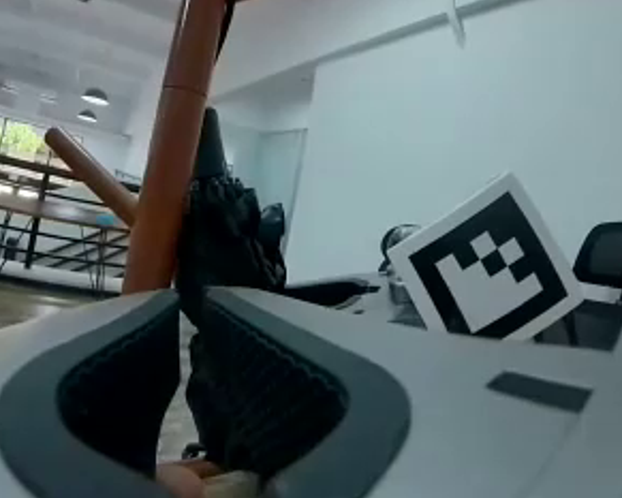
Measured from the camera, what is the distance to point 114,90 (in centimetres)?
392.4

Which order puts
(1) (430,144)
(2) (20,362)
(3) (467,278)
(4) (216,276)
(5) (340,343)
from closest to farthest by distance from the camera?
(2) (20,362) < (5) (340,343) < (3) (467,278) < (4) (216,276) < (1) (430,144)

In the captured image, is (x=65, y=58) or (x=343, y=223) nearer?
(x=343, y=223)

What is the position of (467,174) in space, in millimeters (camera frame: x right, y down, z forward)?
(687, -283, 1437)

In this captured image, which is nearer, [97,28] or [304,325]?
[304,325]

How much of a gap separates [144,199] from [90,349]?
14.0 centimetres

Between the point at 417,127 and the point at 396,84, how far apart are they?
11.33 inches

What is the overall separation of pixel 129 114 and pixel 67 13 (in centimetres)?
187.3

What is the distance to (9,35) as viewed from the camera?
250.2cm

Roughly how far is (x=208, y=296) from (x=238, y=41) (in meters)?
3.517

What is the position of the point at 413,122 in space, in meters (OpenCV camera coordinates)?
(0.542, -0.591, 1.610)

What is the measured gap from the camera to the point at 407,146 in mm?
1644

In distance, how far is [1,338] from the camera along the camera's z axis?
5.9 centimetres

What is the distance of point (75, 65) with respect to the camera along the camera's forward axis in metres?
3.415

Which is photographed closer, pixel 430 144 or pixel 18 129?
pixel 430 144

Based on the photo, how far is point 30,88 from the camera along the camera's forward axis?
10.195 ft

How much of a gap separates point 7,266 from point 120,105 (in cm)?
330.7

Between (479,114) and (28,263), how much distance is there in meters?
3.305

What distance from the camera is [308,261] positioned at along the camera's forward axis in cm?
208.4

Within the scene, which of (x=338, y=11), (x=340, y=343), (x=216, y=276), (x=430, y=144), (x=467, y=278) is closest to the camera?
(x=340, y=343)

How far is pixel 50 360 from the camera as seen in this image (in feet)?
0.192

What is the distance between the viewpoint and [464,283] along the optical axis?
0.466 ft

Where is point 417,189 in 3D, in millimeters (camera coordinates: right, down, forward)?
(514, -261, 1606)
